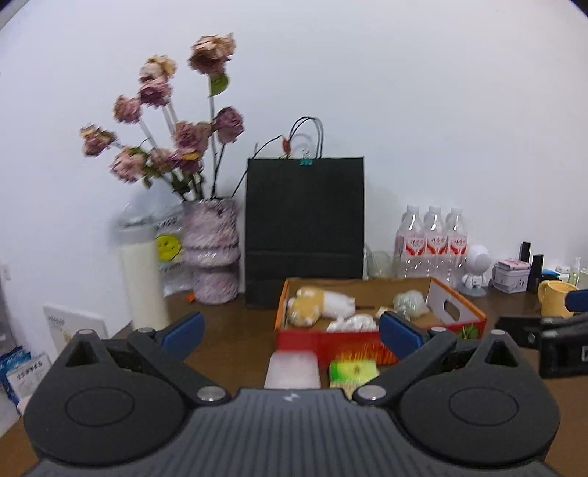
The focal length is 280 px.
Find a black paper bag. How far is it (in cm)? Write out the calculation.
Pixel: (305, 227)
Opposite edges: (244, 214), (364, 210)
Apparent span = sqrt((364 - 244)**2 + (214 - 210)**2) = 120 px
True span ~ 25.0 cm
Distance from the camera = focal length * true span / apparent span = 280 * 25.0 / 120 = 58.3 cm
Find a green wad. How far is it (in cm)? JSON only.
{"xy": [410, 302], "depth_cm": 50.0}
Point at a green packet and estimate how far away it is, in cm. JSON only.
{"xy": [352, 370], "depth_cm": 33.4}
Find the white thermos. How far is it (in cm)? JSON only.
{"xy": [142, 282], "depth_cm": 35.0}
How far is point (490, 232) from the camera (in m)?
0.64
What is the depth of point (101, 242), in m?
0.73
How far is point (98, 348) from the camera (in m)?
0.07
